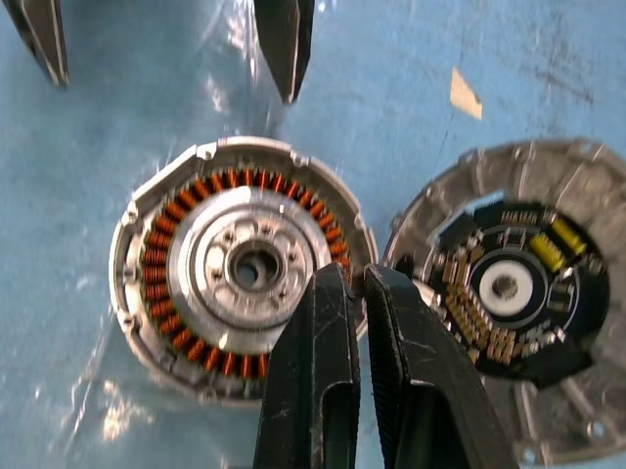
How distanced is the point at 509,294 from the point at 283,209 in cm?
8.0

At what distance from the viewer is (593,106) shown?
30.3cm

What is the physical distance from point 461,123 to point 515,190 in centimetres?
13.6

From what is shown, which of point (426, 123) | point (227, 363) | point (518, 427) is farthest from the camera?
point (426, 123)

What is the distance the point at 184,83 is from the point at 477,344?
0.168 meters

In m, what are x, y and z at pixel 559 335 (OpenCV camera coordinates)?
(0.072, 0.028, 0.108)

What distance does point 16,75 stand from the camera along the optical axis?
0.157 meters

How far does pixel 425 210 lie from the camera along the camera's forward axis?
0.133m

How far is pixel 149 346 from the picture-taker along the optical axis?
12.4 centimetres

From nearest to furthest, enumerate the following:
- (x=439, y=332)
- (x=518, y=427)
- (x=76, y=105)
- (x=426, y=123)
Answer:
(x=439, y=332), (x=518, y=427), (x=76, y=105), (x=426, y=123)

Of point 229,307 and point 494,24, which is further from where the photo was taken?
point 494,24

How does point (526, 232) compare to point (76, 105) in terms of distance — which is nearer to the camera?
point (526, 232)

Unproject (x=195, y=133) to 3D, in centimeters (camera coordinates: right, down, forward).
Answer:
(-5.2, -4.9, 17.9)

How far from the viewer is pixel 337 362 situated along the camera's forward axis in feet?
0.209

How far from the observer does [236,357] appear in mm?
129

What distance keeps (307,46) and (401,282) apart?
99 mm

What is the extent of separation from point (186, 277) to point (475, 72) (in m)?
0.229

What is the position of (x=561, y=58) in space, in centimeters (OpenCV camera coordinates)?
(19.9, -14.1, 29.5)

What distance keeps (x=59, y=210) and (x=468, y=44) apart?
257 millimetres

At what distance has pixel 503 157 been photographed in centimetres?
11.6

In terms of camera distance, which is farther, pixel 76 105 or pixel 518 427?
pixel 76 105

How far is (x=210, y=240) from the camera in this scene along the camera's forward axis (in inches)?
5.22

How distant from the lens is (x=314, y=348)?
0.066 meters
